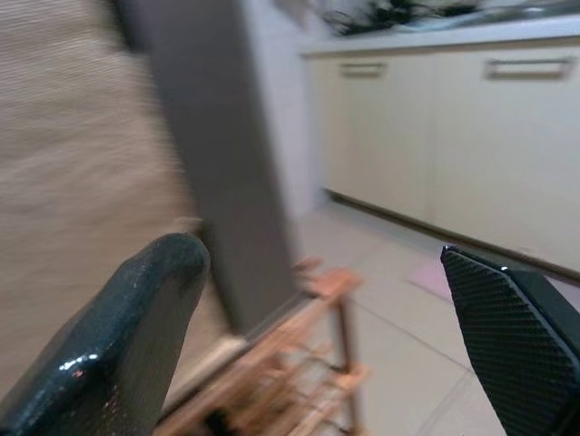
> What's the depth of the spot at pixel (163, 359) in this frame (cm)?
approximately 7.6 centimetres
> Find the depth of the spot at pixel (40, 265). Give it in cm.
approximately 23.9 centimetres
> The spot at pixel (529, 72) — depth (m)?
approximately 0.869 metres
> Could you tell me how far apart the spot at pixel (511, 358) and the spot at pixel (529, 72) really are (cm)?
approximately 102.8 centimetres
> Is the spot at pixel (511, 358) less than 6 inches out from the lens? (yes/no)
yes
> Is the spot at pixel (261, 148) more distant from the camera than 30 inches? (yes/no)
no
